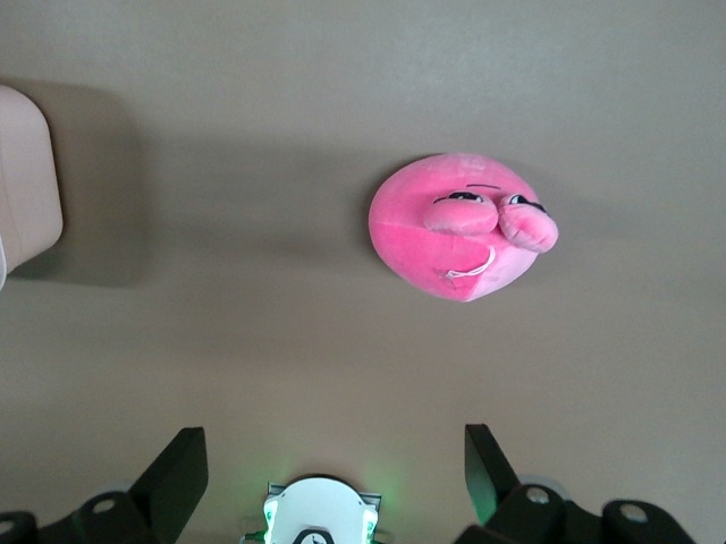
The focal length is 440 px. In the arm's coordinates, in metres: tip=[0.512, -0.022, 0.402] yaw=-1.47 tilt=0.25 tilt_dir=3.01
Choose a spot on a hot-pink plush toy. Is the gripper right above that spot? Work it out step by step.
Hot-pink plush toy: at (457, 223)
Going straight down, the gripper lands at: (369, 220)
Gap right in the picture ≈ 0.074 m
Gap up in the picture ≈ 0.028 m
Picture right, in the arm's axes = (cos(yaw), sin(yaw)) = (cos(-1.47), sin(-1.47)) = (0.101, -0.995)
Picture up, in the arm's axes = (-sin(yaw), cos(yaw)) = (0.995, 0.101)
Move = gap right · picture right + gap up · picture up = 0.074 · (0.101, -0.995) + 0.028 · (0.995, 0.101) = (0.035, -0.071) m
Target = tip + move = (0.512, -0.022) + (0.035, -0.071) = (0.547, -0.093) m
Distance to move = √(0.035² + (-0.071)²) = 0.079 m
Lined up (within 0.02 m)? 0.079 ≥ 0.02, so no
